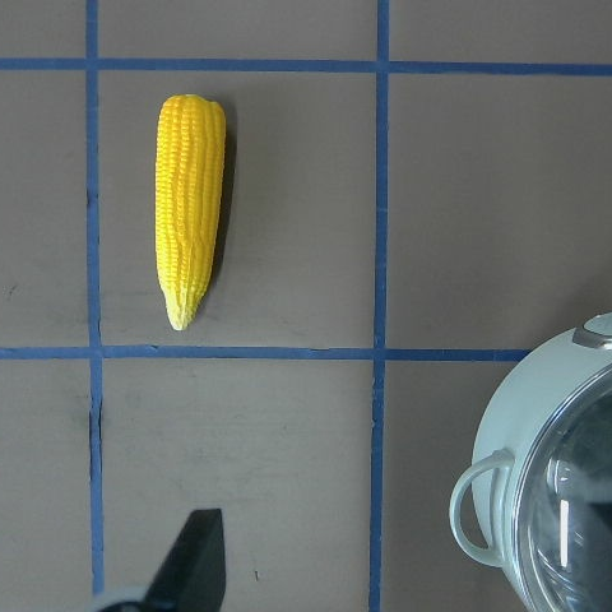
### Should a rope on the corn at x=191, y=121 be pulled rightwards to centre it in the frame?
yes

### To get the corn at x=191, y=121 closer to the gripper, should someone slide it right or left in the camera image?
right

